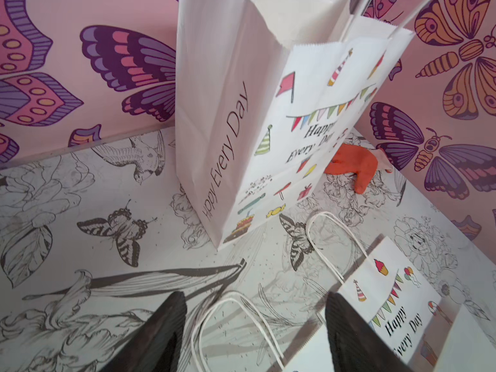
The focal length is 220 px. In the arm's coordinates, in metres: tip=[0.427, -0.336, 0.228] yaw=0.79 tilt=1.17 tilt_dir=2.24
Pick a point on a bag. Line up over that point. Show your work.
Bag: pixel (283, 65)
Spot straight below the gripper: (209, 345)
Gap right in the picture ≈ 0.001 m
Gap up in the picture ≈ 0.103 m
Picture right, in the arm's axes = (cos(yaw), sin(yaw)) = (cos(0.79), sin(0.79)) = (0.704, 0.710)
Picture up, in the arm's axes = (-sin(yaw), cos(yaw)) = (-0.710, 0.704)
Move = gap right × picture right + gap up × picture up = 0.001 × (0.704, 0.710) + 0.103 × (-0.710, 0.704) = (-0.072, 0.073) m
Goal = tip + move = (0.427, -0.336) + (-0.072, 0.073) = (0.355, -0.263) m
Length of the move = √((-0.072)² + 0.073²) = 0.103 m
Lined up to begin with (within 0.02 m)? 0.103 ≥ 0.02, so no
